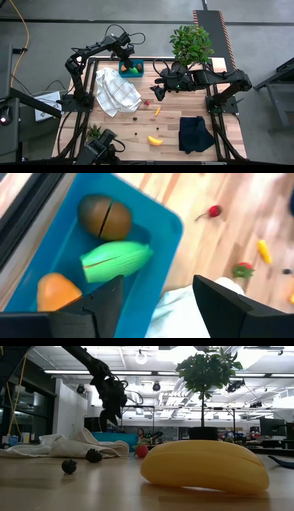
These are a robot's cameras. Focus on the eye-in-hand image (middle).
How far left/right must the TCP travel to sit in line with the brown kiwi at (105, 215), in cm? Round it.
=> 6 cm left
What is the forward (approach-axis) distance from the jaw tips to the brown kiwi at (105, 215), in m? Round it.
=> Around 0.07 m
